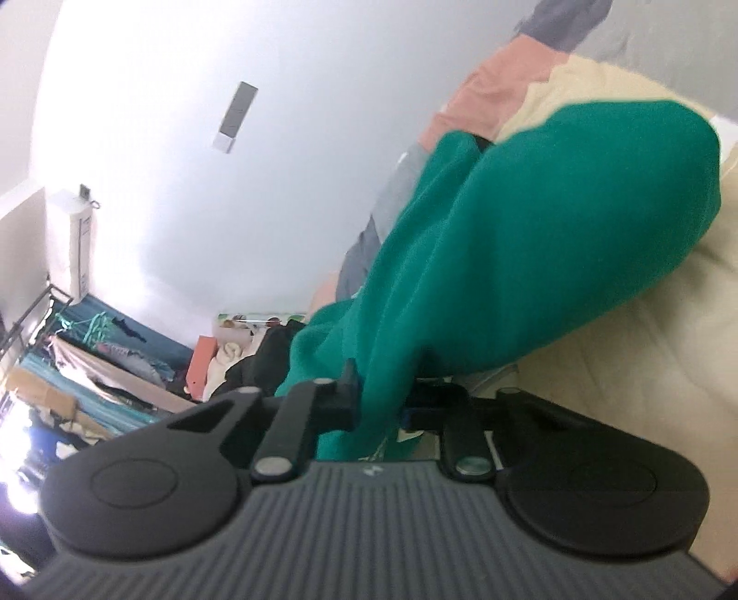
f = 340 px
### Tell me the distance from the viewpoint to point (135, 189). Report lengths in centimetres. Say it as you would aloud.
one hundred thirty-six centimetres

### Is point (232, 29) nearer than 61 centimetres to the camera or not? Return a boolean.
false

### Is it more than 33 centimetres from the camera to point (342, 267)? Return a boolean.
true

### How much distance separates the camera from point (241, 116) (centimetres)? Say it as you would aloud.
one hundred twenty-three centimetres

